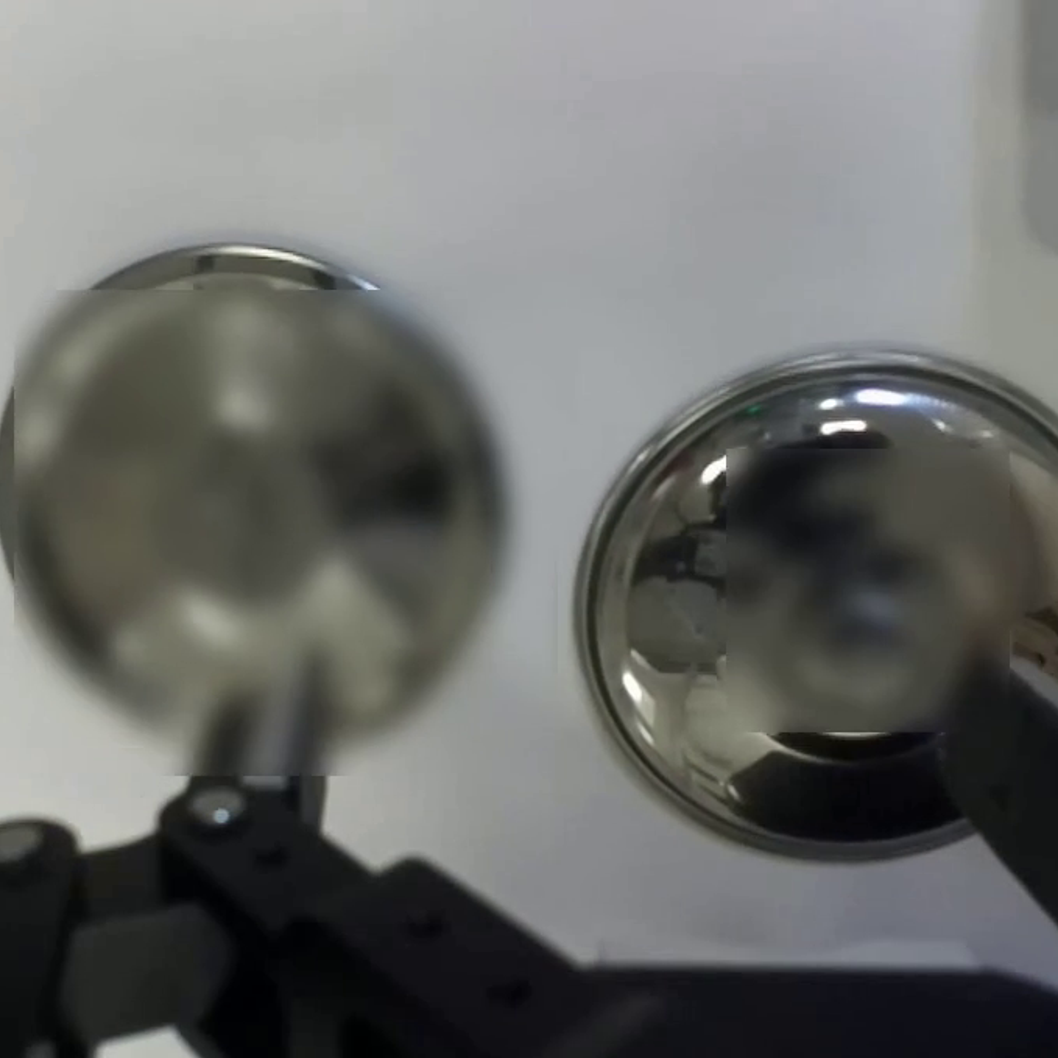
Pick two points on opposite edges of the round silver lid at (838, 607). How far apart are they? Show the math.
Actual size ≈ 9.8 cm
Endpoints: (644, 781), (1051, 418)
Size in pixels = √((1051 − 644)² + (781 − 418)²) = 545 px
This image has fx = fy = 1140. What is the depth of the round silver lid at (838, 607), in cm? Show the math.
Distance from the camera = focal length × actual size / size in pixels = 1140 × 9.8 / 545 = 20.5 cm
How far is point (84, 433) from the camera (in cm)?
22.6
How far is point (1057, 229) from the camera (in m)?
0.19
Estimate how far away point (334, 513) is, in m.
0.22
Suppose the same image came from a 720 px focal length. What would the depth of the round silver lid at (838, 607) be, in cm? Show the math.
Distance from the camera = focal length × actual size / size in pixels = 720 × 9.8 / 545 = 12.9 cm
